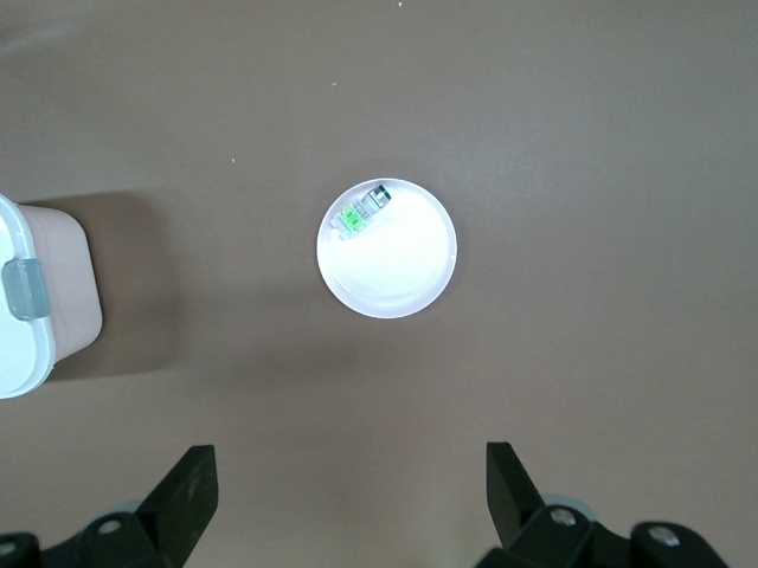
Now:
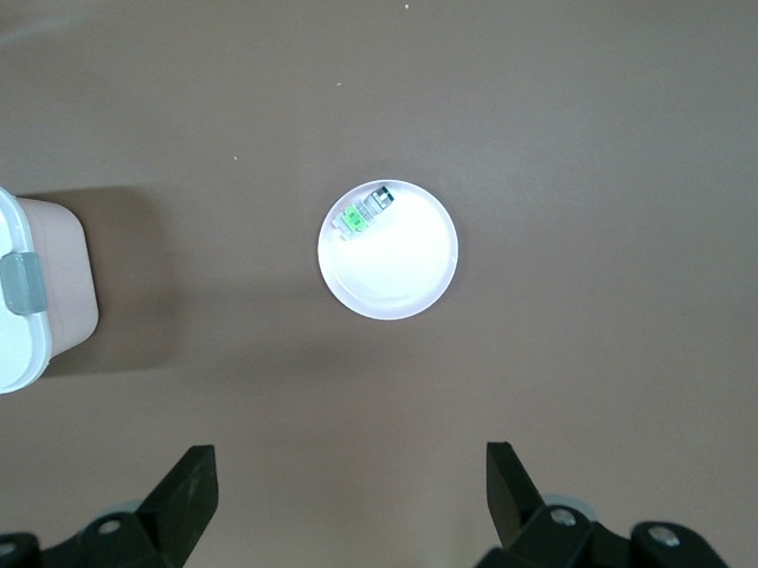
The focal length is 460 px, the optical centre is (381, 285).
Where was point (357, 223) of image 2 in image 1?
[354, 222]
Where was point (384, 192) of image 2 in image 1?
[381, 190]
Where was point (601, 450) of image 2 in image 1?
[606, 446]
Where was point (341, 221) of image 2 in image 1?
[339, 221]
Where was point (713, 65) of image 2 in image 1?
[713, 54]
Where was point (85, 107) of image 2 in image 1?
[85, 113]
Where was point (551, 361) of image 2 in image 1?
[553, 357]
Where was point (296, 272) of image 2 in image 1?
[296, 273]
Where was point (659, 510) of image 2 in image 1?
[666, 506]
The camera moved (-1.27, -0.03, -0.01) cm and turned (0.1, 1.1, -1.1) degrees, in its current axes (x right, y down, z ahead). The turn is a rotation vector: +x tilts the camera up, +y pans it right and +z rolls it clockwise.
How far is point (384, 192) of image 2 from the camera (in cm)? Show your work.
Match in image 1: (381, 190)
Lens distortion: small
Corrected for the turn = (381, 190) rotated by (-0.1, -1.1, 1.1) degrees = (374, 191)
Parallax in x = 374 − 384 = -10 px
Pixels from centre = 374 − 381 = -7 px
Depth = (focal length × move right − pixels from centre × move ahead) ÷ parallax = (460 × (-1.27) − (-7) × (-0.01)) ÷ (-10) = (-584.2 − 0.07) ÷ (-10) = -584.27 ÷ (-10) = 58.4 cm
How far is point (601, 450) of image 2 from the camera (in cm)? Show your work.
Match in image 1: (606, 446)
Lens distortion: small
Corrected for the turn = (606, 446) rotated by (-0.1, -1.1, 1.1) degrees = (592, 450)
Parallax in x = 592 − 601 = -9 px, too small to triangulate
Estimated depth ≈ 65.3 cm
